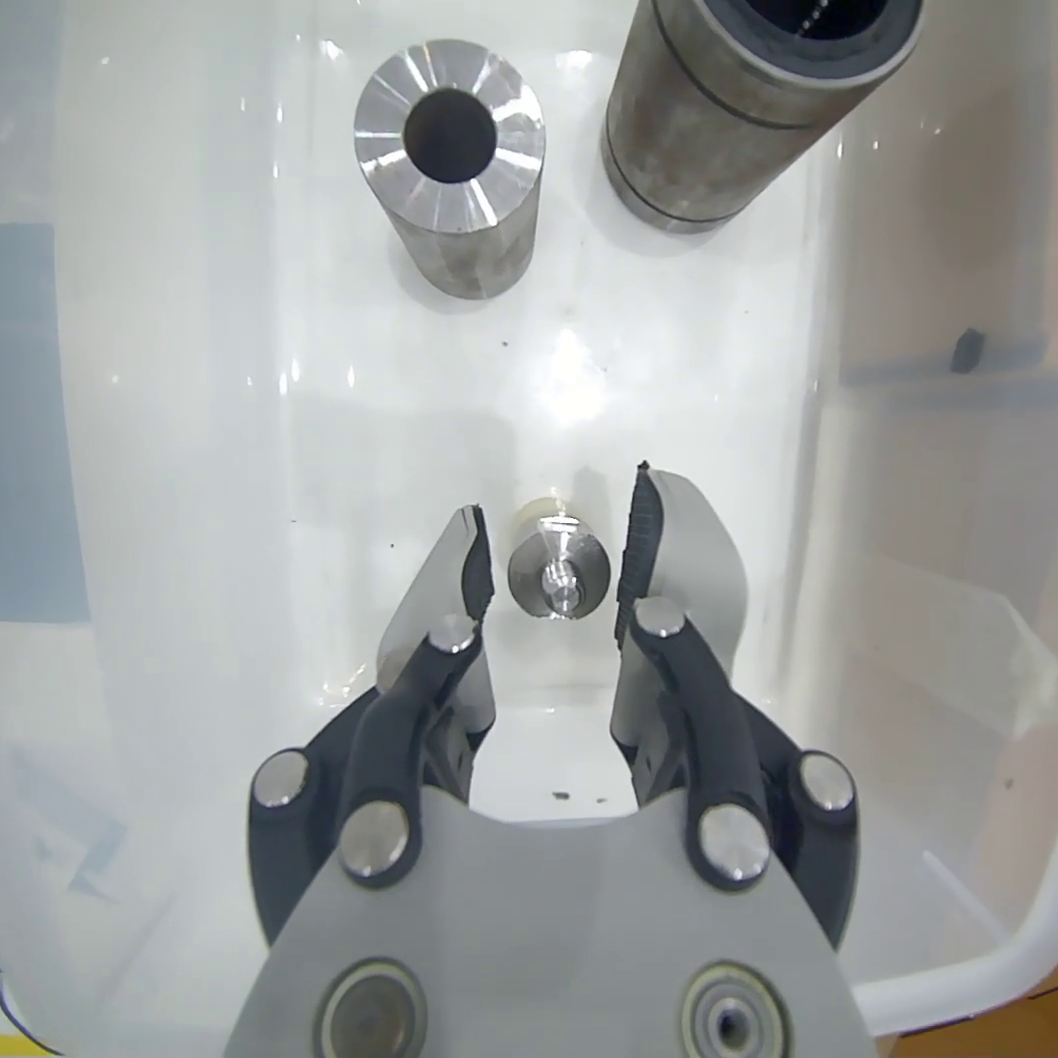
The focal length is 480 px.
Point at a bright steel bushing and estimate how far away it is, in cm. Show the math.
Pixel: (451, 187)
Endpoints: (384, 211), (542, 119)
Apparent span = √((542 - 384)² + (211 - 119)²) = 183 px
Actual span ≈ 3.7 cm
Distance from the camera = focal length · actual span / apparent span = 480 · 3.7 / 183 = 9.7 cm
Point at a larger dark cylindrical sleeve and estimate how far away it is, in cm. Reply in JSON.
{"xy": [742, 108], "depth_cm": 8.6}
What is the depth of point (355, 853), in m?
0.053
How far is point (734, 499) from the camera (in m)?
0.164
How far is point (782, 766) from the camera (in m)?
0.071
